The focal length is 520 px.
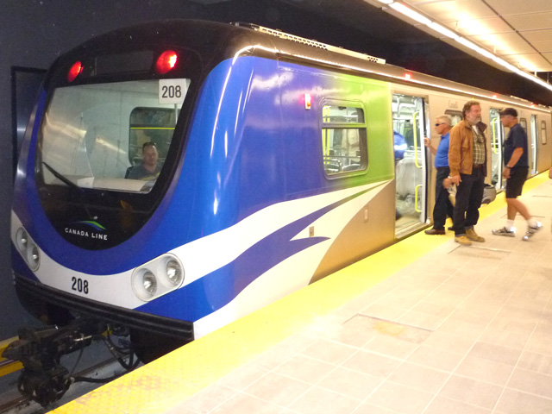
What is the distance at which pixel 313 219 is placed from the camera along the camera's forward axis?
4.20 metres

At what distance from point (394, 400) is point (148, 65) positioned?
8.61 feet

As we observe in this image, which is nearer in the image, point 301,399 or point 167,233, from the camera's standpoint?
point 301,399

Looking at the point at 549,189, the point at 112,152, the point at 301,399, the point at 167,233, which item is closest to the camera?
the point at 301,399

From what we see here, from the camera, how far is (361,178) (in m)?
4.98

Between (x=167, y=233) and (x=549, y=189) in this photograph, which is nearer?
(x=167, y=233)

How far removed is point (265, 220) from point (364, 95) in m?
2.05

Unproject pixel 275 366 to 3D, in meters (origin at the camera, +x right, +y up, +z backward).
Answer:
(0.00, -0.93, -3.03)

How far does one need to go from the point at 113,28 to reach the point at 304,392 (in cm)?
578

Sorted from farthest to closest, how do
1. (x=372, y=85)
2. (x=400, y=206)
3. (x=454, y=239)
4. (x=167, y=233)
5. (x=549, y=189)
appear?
(x=549, y=189) > (x=400, y=206) > (x=454, y=239) > (x=372, y=85) > (x=167, y=233)

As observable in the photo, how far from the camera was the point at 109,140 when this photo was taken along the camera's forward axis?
13.1 ft

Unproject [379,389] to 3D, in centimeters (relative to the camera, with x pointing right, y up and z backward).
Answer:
(56, -98, -280)

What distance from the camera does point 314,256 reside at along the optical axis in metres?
4.29

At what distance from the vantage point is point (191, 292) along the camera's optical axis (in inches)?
129

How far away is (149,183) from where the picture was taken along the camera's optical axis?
3.54 metres

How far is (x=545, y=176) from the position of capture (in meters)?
14.7

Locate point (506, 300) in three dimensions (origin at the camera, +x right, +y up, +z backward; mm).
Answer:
(1860, -754, -4215)

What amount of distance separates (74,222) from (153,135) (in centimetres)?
84

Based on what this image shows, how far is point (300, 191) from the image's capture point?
4.01 meters

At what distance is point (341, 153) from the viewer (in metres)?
5.00

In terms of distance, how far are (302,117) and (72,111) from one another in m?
1.80

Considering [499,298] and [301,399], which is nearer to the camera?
[301,399]

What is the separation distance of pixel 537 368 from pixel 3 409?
406cm
